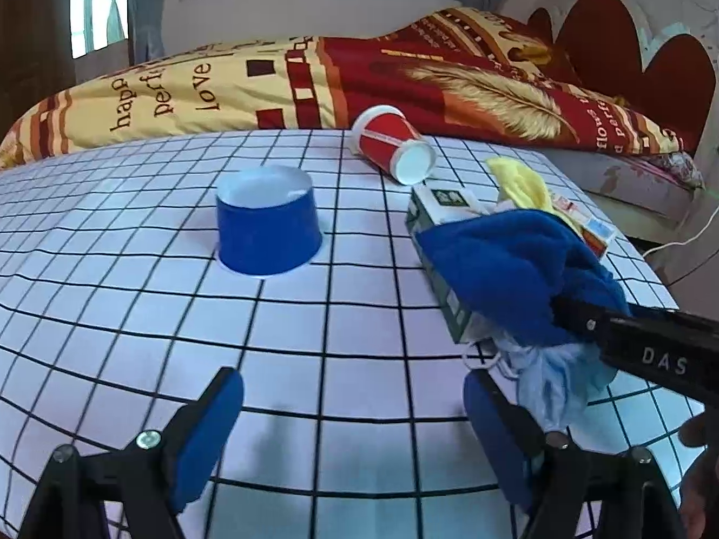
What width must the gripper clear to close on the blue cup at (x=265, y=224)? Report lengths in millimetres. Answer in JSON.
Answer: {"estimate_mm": 71}
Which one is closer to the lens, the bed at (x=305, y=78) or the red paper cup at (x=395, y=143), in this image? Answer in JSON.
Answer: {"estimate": "red paper cup"}
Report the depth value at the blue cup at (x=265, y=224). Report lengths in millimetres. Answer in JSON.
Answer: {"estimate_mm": 201}
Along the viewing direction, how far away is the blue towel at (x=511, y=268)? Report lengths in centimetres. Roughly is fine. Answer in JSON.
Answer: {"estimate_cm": 16}
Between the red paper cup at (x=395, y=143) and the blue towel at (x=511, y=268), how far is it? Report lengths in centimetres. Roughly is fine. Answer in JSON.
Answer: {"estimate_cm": 20}
